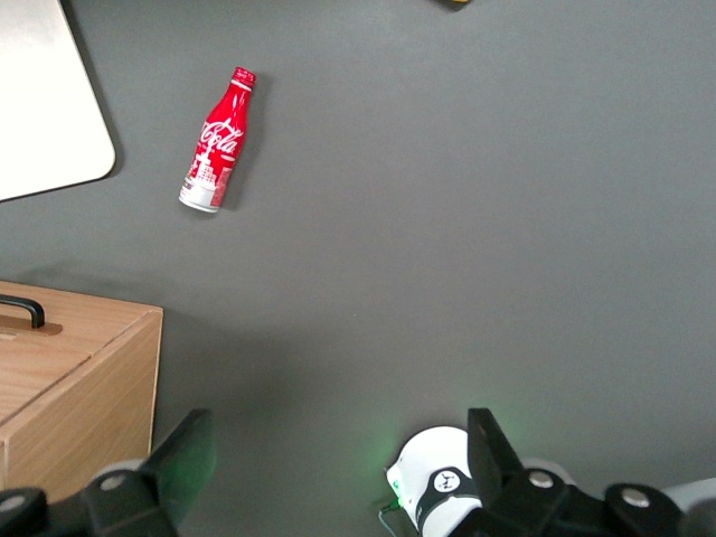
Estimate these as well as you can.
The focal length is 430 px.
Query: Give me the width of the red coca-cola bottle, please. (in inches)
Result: 2.0 in
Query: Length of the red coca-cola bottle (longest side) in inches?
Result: 7.4 in
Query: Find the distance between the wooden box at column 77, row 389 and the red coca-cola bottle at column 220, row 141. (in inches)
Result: 12.9 in
